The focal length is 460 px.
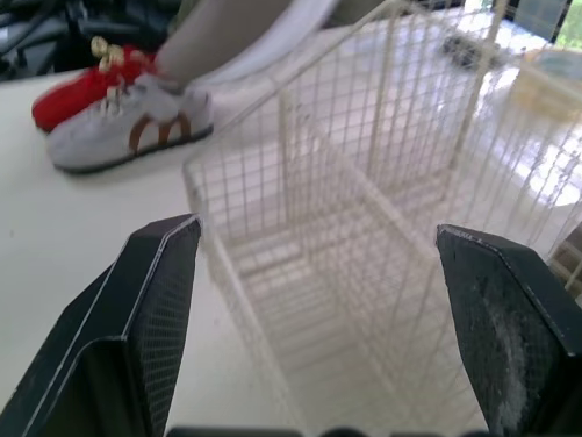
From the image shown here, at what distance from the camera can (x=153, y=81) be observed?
417mm

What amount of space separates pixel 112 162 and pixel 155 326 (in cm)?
39.6

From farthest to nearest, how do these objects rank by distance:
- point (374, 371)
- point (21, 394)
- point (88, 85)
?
point (88, 85) → point (374, 371) → point (21, 394)

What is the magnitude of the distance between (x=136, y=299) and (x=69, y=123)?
41.4 centimetres

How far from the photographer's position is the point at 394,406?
25.8cm

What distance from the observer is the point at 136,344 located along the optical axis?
2.43 inches

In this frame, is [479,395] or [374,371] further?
[374,371]

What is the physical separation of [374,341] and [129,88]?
309 millimetres

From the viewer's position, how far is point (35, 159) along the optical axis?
457 millimetres

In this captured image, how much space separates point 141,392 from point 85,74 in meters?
0.45

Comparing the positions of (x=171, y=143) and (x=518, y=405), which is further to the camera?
(x=171, y=143)

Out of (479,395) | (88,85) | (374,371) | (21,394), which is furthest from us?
(88,85)

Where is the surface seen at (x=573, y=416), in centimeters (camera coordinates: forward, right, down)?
(6.2, 3.9, 2.7)

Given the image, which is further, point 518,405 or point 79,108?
point 79,108

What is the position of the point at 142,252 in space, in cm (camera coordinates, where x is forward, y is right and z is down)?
(7.4, -2.4, 0.6)

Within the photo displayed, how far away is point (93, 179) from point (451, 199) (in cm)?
32.5

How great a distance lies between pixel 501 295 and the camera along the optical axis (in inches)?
2.87

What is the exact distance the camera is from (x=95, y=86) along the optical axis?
427 millimetres

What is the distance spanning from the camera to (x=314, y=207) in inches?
13.85

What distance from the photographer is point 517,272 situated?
0.07 m

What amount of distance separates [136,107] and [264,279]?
20.6 cm

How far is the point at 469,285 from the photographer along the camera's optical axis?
8.5 cm

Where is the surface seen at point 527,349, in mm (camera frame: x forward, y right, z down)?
(65, 34, 19)
